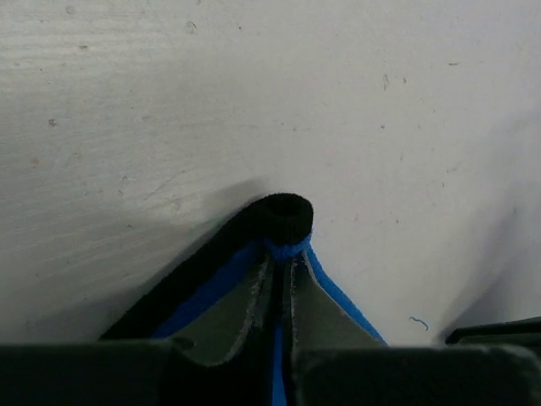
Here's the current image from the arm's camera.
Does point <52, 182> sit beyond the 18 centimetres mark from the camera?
No
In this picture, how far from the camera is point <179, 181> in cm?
13
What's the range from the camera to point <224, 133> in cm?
14
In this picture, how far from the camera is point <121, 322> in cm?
13
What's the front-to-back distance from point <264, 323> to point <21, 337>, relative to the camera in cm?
3
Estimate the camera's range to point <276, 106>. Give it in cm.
15
